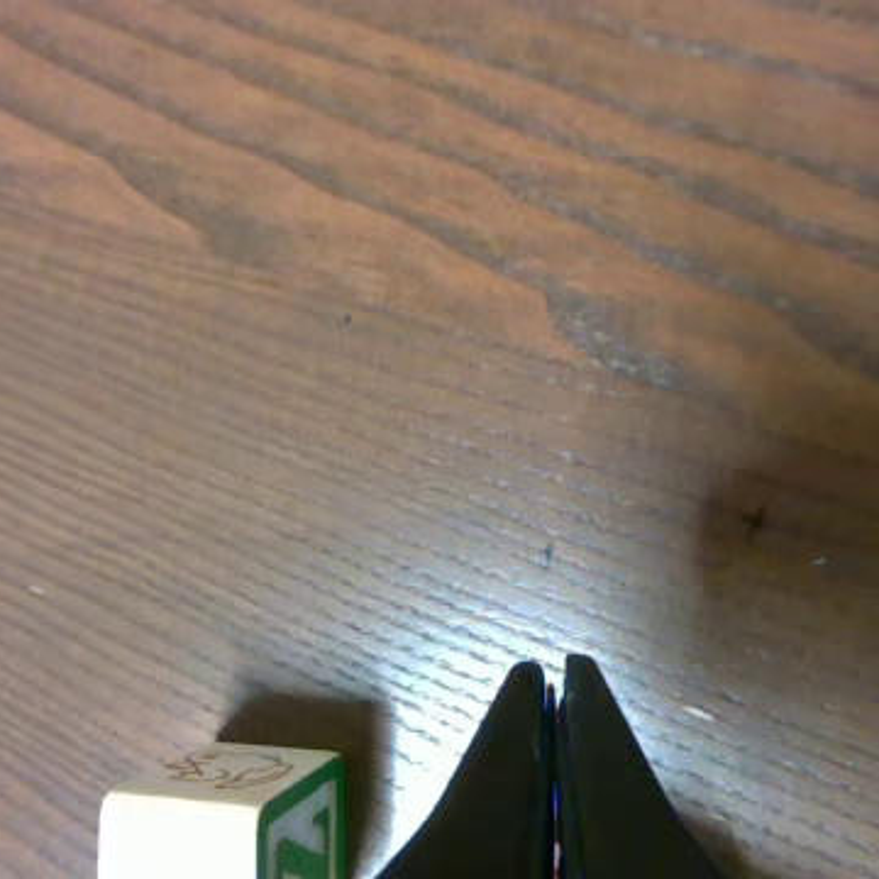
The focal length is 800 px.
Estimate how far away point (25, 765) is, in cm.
17.2
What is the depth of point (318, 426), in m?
0.16
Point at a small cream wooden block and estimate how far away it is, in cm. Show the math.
Location: (235, 816)
Edges: (101, 810), (343, 810)
Size in pixels = 343 - 101 = 242 px
Physical size ≈ 4.1 cm
Depth = focal length * physical size / size in pixels = 800 * 4.1 / 242 = 13.6 cm
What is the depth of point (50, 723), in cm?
17.1
